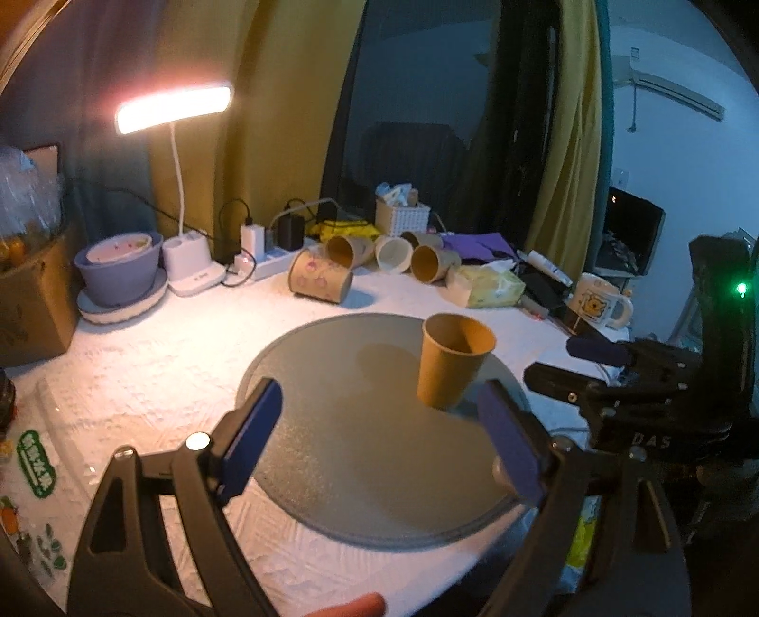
### If a radar at the camera scanned the scene, which of the plain brown paper cup at (449, 376) or the white cup at (594, 301) would give the longer echo delay?
the white cup

### Would the plain brown paper cup at (449, 376) need a longer hook than the white cup at (594, 301) to pull it in to the camera?
no

### In a pixel editor, which arrow, left or right, would you hold to drag a marker placed on the white cup at (594, 301) over to the plain brown paper cup at (449, 376)?
left

### If the plain brown paper cup at (449, 376) and the white cup at (594, 301) were packed in a box in reverse order from how the photo shows them, which side would the white cup at (594, 301) be on, right or left?
left

